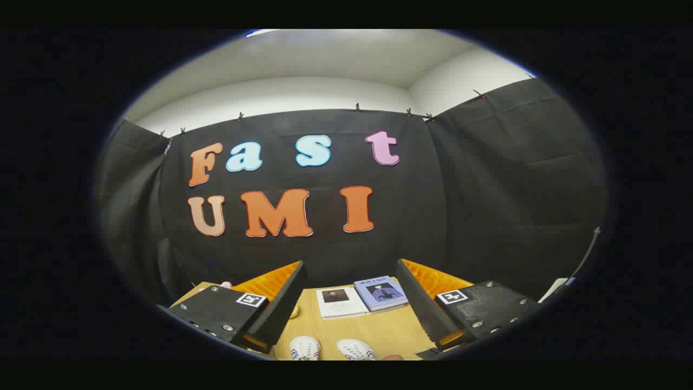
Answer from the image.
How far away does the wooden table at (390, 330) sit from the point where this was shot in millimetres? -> 450 mm.
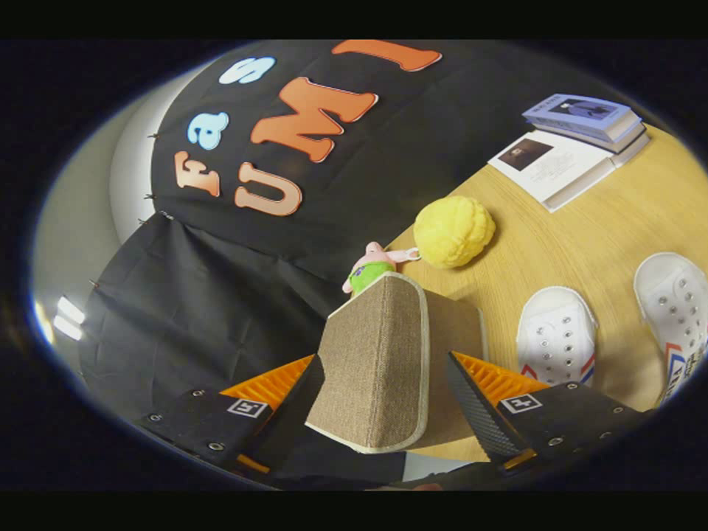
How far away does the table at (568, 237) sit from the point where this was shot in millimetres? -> 222 mm.
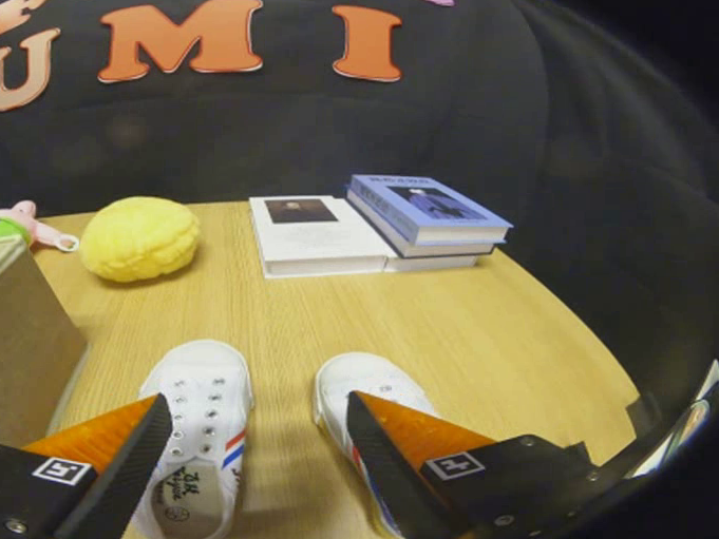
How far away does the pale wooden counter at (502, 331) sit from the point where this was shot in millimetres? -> 407 mm.
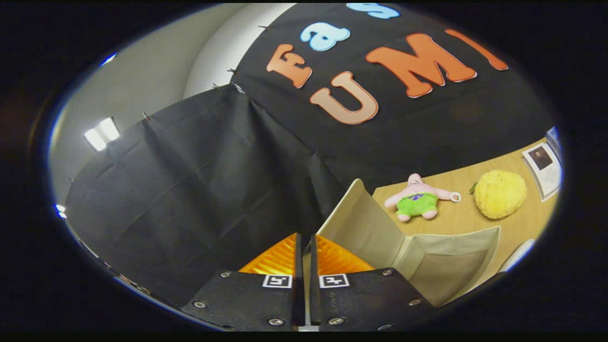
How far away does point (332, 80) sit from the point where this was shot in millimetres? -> 690 mm.
